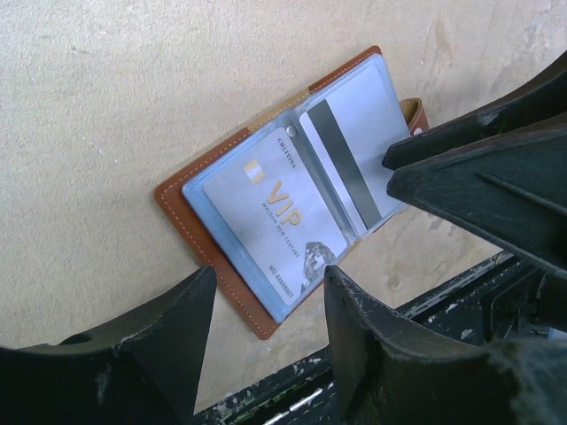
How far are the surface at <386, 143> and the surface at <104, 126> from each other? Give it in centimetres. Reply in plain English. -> Looks like 14.9 centimeters.
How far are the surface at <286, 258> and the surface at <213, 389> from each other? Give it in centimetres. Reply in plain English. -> Looks like 8.3 centimeters.
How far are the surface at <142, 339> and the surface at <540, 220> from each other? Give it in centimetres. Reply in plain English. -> Looks like 15.5 centimeters.
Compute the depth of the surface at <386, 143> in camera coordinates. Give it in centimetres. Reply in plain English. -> Around 20.5 centimeters.
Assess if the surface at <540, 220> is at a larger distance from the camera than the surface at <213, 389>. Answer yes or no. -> no
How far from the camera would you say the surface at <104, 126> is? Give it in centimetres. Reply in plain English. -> It's roughly 14.4 centimeters from the lens.
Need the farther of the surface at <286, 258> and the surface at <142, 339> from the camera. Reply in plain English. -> The more distant is the surface at <286, 258>.
